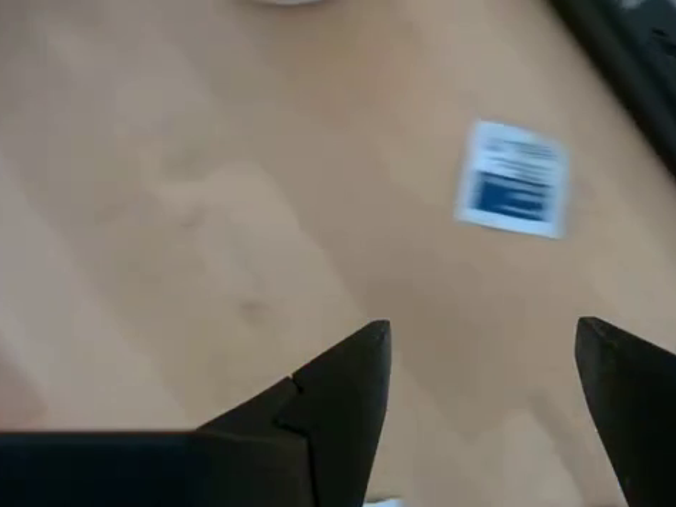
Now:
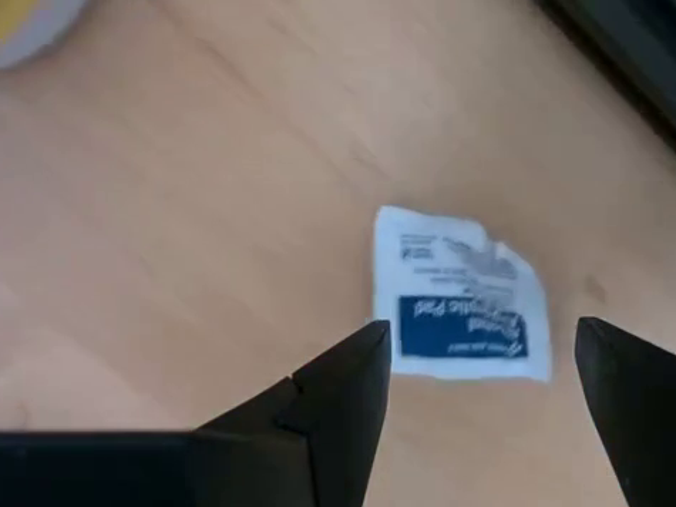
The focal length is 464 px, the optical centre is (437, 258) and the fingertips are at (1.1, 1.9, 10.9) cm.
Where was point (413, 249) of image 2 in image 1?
[494, 146]
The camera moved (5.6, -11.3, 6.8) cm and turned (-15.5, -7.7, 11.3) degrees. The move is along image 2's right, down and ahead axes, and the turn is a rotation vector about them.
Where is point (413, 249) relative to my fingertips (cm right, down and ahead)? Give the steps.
Match in image 1: (494, 146)
Lens distortion: small
Corrected for the turn = (494, 146) rotated by (15.5, 7.7, -11.3) degrees = (529, -22)
Parallax in y = -22 - 249 = -271 px
Pixels from centre = -22 - 258 = -280 px
Depth = (focal length · move down - pixels from centre · move ahead) / parallax = (464 · (-11.3) - (-280) · 6.8) / (-271) = (-5243.2 - (-1904)) / (-271) = -3339.2 / (-271) = 12.3 cm
Right of the camera = (x - centre x) · depth / focal length = (413 - 437) · 12.3 / 464 = -0.6 cm
Down from the camera = (y - centre y) · depth / focal length = (249 - 258) · 12.3 / 464 = -0.2 cm
From the fingertips = (right, down, depth) - fingertips = (-0.6, -0.2, 12.3) - (1.1, 1.9, 10.9) = (-1.7, -2.1, 1.4) cm
Between the fingers? no
